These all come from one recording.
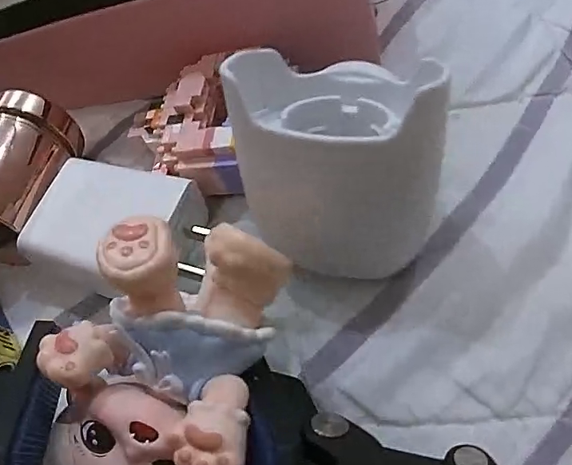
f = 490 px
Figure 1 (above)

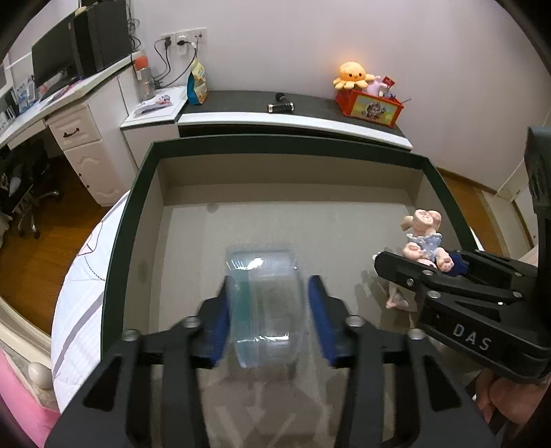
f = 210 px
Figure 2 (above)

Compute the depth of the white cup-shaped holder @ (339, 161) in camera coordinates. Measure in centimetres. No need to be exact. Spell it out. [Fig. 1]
Ten centimetres.
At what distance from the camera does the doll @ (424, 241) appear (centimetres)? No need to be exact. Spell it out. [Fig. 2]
Fourteen centimetres.
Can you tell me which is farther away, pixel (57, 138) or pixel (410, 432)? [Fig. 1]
Pixel (57, 138).
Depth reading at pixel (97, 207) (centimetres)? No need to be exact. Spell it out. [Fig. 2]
Ninety-eight centimetres.
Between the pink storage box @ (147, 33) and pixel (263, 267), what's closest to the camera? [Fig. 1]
Pixel (263, 267).
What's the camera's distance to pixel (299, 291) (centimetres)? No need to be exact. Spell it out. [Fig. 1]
Thirteen centimetres.
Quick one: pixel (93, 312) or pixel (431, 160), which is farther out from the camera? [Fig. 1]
Pixel (93, 312).
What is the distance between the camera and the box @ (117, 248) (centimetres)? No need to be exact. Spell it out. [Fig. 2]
Ten centimetres.
